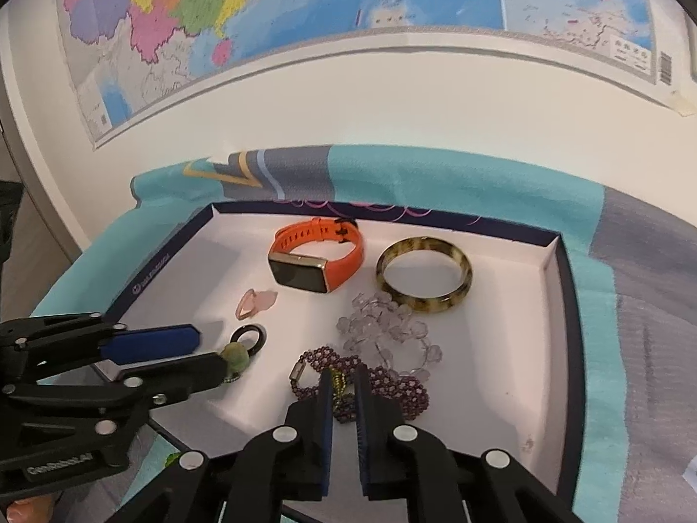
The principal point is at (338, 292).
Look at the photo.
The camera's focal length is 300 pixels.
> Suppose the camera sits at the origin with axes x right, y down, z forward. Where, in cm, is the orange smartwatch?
-1.6, -2.5, 17.8
